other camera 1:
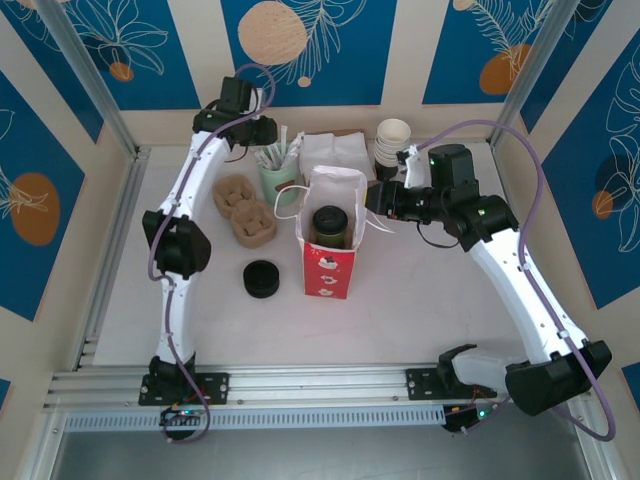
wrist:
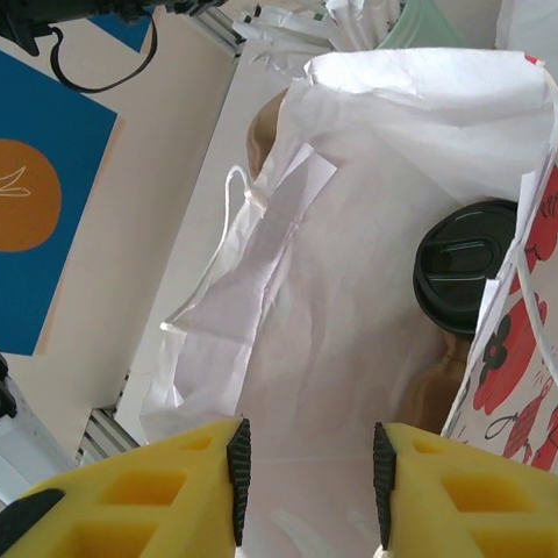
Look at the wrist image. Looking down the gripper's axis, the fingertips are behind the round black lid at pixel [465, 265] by 18.4 centimeters.
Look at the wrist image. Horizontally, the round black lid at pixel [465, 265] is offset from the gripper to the right.
